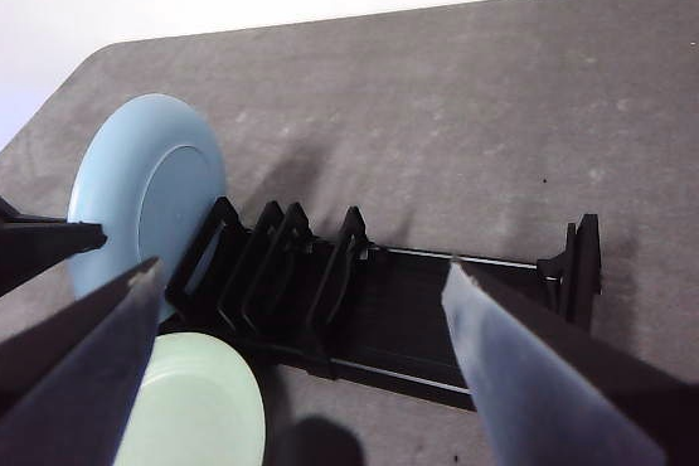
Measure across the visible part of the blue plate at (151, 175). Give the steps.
Actual span ≈ 16.0 cm
Opposite edges: (76, 294), (194, 111)
Apparent span = √((194 - 76)² + (294 - 111)²) = 218 px
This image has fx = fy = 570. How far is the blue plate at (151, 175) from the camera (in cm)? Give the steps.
Distance = focal length · actual span / apparent span = 570 · 16.0 / 218 = 41.8 cm
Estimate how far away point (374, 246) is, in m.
0.482
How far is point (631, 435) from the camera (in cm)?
7.1
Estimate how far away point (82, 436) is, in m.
0.092
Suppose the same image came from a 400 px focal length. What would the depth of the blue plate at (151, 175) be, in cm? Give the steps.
Distance = focal length · actual span / apparent span = 400 · 16.0 / 218 = 29.4 cm
